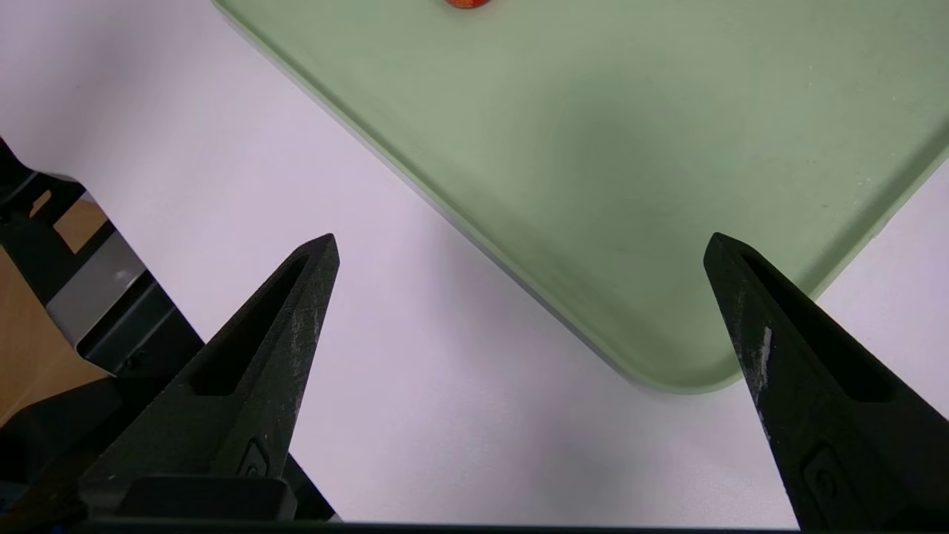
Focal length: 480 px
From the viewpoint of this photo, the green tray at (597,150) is 230 mm away.
